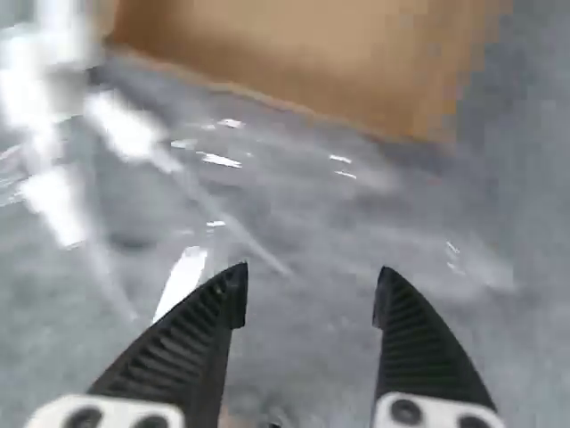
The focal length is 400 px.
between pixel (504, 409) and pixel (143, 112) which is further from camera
I think pixel (504, 409).
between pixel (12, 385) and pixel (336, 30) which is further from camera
I think pixel (12, 385).
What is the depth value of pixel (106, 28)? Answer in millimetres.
Somewhere near 215 mm.
